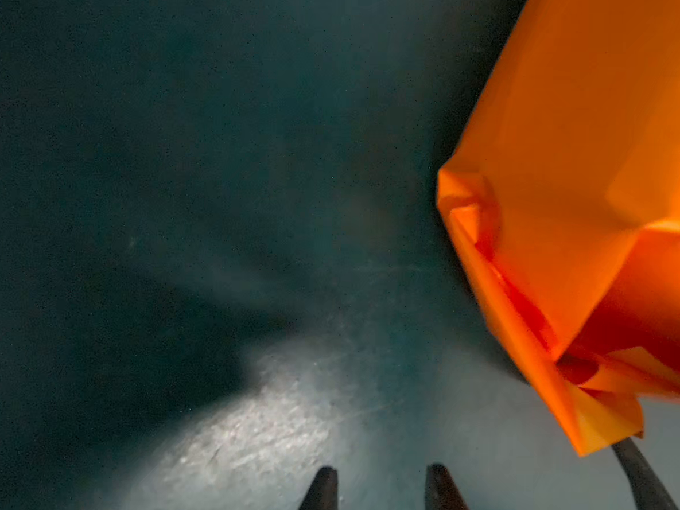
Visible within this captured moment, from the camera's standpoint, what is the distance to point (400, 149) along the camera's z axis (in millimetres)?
123

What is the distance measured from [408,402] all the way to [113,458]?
9.2 centimetres

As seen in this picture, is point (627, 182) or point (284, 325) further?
point (284, 325)

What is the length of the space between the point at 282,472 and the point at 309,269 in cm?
6.1

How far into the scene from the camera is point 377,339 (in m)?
0.129

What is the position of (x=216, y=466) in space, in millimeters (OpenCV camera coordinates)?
(-34, 56, 109)

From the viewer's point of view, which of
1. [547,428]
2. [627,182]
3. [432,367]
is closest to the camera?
[627,182]

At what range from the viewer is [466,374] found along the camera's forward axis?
0.155 m

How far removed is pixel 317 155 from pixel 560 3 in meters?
0.079

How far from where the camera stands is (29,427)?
8.8cm

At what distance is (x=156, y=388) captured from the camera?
99 millimetres

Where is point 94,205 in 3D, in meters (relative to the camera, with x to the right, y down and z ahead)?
(-0.051, -0.009, 0.088)

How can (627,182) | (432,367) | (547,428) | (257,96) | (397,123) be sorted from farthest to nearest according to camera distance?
(547,428)
(432,367)
(397,123)
(257,96)
(627,182)

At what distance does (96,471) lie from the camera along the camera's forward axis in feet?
0.312

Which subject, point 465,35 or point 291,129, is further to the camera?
point 465,35

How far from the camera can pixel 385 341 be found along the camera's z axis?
13.1 centimetres

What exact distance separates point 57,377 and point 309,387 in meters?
0.061

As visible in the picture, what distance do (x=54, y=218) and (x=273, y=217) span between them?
0.045 meters

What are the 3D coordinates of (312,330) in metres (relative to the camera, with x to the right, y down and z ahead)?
(-0.008, 0.022, 0.117)

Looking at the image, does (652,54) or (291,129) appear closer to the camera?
(652,54)

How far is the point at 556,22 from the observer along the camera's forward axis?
104mm

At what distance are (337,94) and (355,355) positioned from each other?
75 millimetres

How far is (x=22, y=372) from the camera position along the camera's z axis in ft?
0.283
